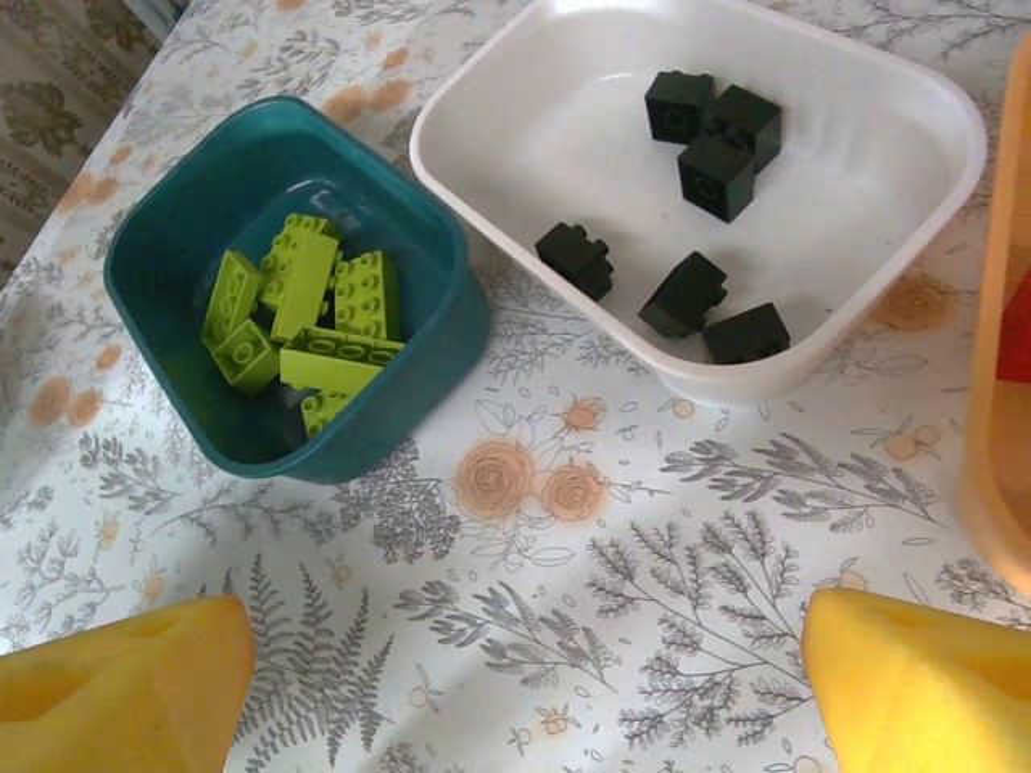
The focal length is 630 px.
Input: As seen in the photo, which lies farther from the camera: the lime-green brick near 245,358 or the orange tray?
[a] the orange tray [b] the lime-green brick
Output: b
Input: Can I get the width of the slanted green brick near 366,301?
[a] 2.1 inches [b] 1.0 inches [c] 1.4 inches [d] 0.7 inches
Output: c
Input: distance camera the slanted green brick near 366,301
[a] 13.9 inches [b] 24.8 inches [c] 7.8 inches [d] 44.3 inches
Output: a
